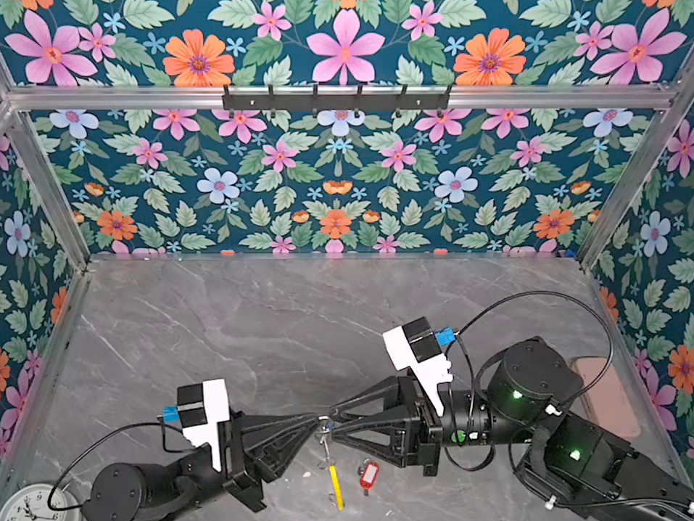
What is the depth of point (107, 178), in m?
1.10
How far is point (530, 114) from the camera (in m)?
1.00
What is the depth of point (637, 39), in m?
0.89
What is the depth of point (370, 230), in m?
1.22
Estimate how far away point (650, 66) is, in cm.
92.8
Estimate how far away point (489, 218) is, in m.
1.19
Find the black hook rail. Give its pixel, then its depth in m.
(315, 101), 0.934 m
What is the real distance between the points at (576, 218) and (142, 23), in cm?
97.2
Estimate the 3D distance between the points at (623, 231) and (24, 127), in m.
1.23
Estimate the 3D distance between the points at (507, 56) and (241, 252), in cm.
67.8
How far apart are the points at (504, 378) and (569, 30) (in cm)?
70.1
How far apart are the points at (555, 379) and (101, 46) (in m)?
0.86
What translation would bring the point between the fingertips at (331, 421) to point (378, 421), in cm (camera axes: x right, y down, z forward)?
4.5, -0.7, -3.1
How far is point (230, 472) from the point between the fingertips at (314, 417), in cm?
10.1
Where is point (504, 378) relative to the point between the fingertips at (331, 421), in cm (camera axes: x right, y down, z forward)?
15.3, -5.4, -6.7
